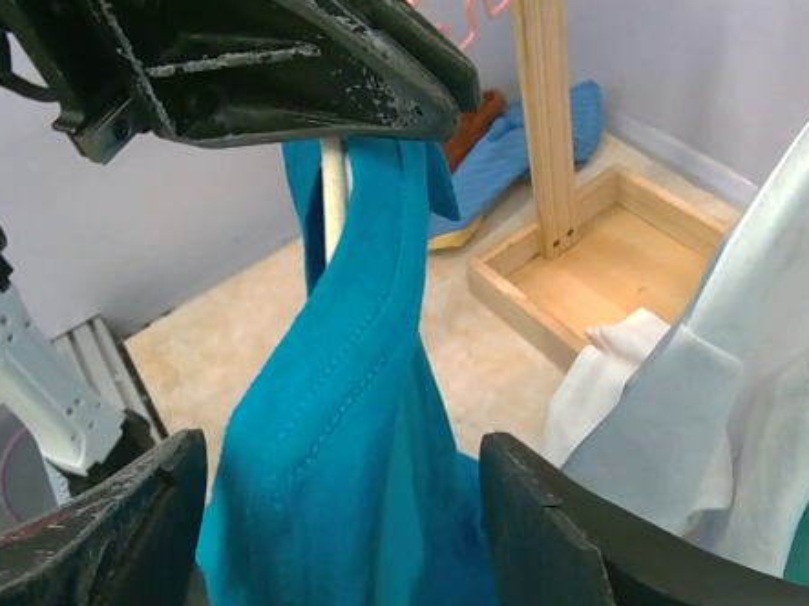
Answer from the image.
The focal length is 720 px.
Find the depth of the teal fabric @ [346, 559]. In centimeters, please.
13.5 centimetres.

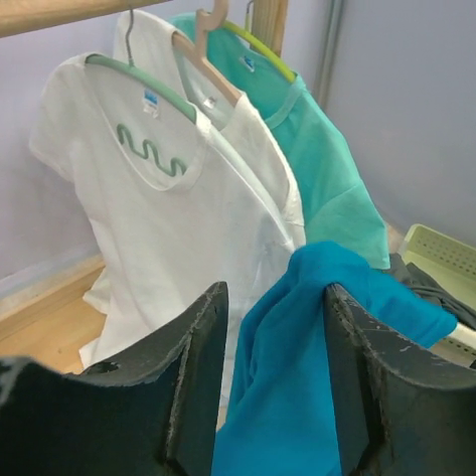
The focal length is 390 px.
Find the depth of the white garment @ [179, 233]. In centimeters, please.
52.4 centimetres.

